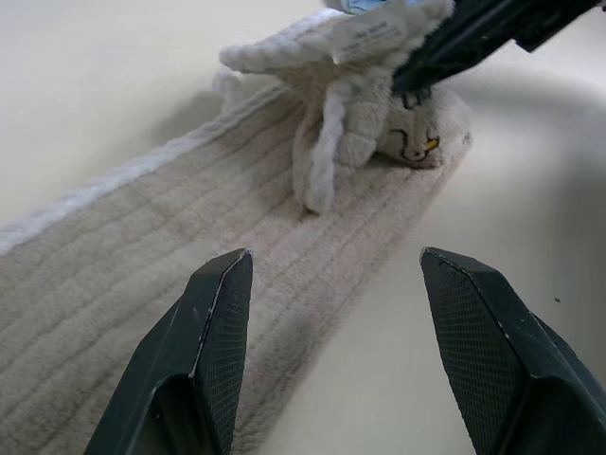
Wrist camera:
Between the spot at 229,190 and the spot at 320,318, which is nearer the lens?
spot at 320,318

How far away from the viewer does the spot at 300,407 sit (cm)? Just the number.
11.7

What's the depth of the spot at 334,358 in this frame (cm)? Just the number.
12.9

